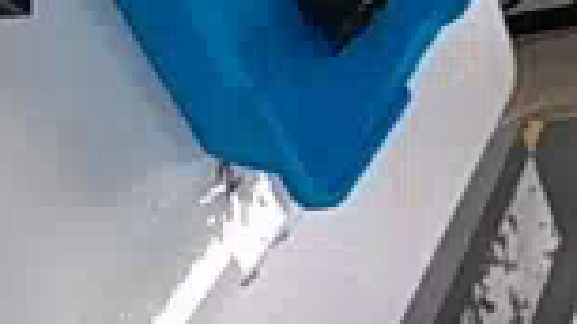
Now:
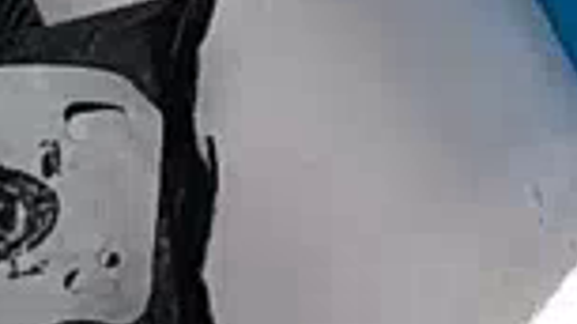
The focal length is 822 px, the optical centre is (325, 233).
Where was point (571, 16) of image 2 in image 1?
[174, 84]
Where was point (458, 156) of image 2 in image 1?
[95, 190]
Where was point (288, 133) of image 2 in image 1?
out of view
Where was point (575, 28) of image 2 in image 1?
[178, 92]
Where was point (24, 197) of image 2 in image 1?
out of view
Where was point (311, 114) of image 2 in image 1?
out of view
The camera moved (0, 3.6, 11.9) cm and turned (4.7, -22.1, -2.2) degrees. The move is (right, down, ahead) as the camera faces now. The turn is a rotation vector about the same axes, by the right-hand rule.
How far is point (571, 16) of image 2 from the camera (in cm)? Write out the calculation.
Same point in image 1: (174, 84)
Lens distortion: small
Without the rotation = (174, 84) rotated by (-4.7, 22.1, 2.2) degrees = (500, 153)
Shift in y = 153 - 16 = 137 px
Pixels from centre = 153 - 233 = -80 px
Depth = (focal length × move down - pixels from centre × move ahead) / shift = (822 × 3.6 - (-80) × 11.9) / 137 = (2959.2 - (-952)) / 137 = 3911.2 / 137 = 28.5 cm
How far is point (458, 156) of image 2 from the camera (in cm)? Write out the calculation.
Same point in image 1: (95, 190)
Lens distortion: small
Without the rotation = (95, 190) rotated by (-4.7, 22.1, 2.2) degrees = (419, 256)
Shift in y = 256 - 156 = 100 px
Pixels from centre = 256 - 233 = 23 px
Depth = (focal length × move down - pixels from centre × move ahead) / shift = (822 × 3.6 - 23 × 11.9) / 100 = (2959.2 - 273.7) / 100 = 2685.5 / 100 = 26.9 cm
